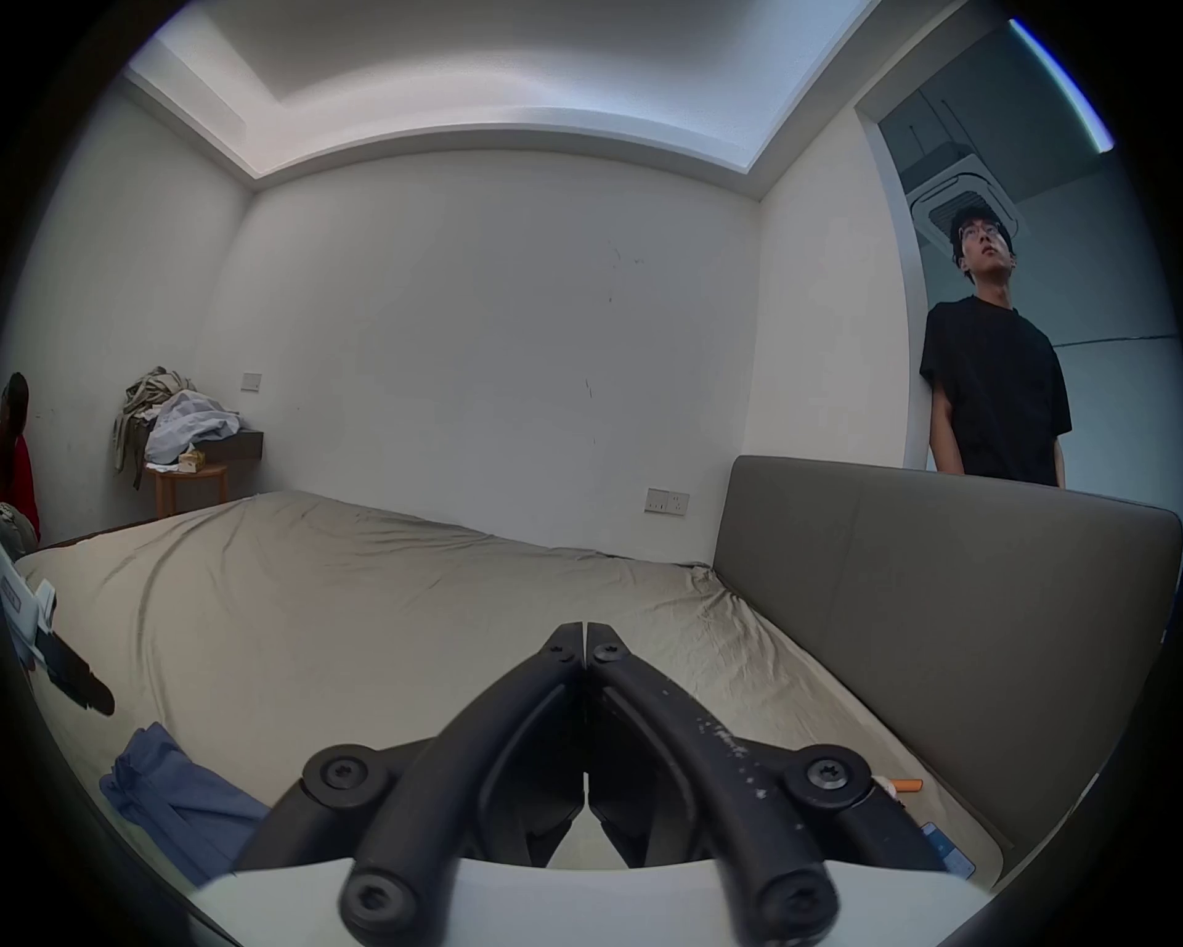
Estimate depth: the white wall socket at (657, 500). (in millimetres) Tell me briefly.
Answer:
About 1381 mm from the camera.
